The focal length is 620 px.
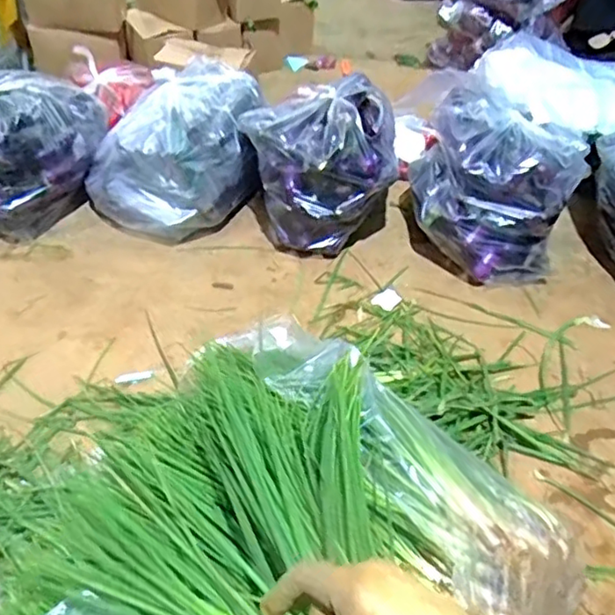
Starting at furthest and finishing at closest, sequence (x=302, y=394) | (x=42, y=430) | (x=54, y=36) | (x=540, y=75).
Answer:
(x=54, y=36) > (x=540, y=75) > (x=42, y=430) > (x=302, y=394)

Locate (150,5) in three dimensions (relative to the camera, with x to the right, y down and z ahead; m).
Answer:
(-0.481, -0.927, 1.890)

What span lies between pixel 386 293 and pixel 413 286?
0.217 ft

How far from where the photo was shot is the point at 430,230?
1.291 meters

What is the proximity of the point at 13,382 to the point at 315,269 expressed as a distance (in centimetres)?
62.2

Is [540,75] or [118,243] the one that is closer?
[118,243]

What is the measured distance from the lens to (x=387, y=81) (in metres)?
2.128

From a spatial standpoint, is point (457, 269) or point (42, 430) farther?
point (457, 269)

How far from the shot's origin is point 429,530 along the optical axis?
0.620m

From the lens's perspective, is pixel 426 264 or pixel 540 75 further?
pixel 540 75

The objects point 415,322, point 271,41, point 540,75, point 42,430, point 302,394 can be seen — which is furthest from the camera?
point 271,41

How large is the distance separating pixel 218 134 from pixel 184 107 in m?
0.091

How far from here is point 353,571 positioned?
0.377 metres

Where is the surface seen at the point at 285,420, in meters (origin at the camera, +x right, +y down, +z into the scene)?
(-0.024, 0.124, 0.678)

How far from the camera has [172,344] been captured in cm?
113.4

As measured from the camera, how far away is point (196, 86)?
1.378 m

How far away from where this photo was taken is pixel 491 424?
0.993 m

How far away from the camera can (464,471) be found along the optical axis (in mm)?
681

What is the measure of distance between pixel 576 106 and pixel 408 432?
1.172 metres

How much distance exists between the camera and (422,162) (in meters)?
1.376

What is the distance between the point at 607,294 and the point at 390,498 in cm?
89.0

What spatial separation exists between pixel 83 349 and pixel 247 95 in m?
0.693

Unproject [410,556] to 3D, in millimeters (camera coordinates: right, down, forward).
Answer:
(103, 248, 612)
